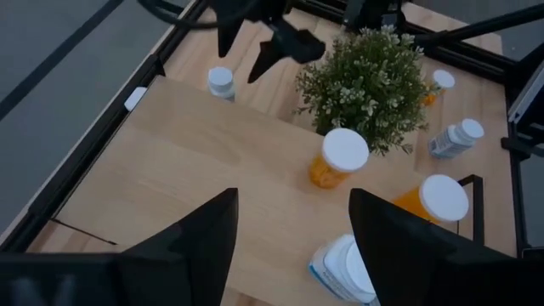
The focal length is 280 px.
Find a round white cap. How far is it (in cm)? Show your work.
Location: (344, 144)
Edge pixels: (322, 150), (368, 150)
Span in the image = 368 - 322 = 46 px
Real span: about 4.4 cm
Distance = focal length * real span / span in the image = 280 * 4.4 / 46 = 26.8 cm
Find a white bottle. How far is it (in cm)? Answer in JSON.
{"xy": [456, 139], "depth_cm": 48.8}
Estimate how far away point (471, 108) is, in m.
0.614
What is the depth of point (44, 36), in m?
1.555
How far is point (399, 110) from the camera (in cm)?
34.1
